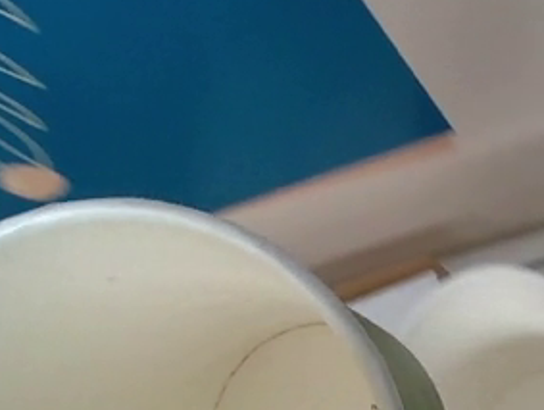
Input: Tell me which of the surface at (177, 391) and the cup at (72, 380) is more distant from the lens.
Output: The surface at (177, 391)
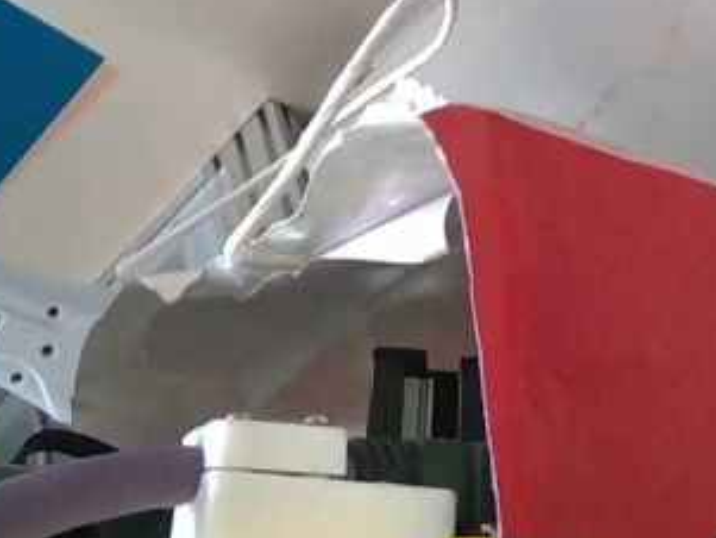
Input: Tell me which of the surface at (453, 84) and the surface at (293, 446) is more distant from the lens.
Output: The surface at (453, 84)
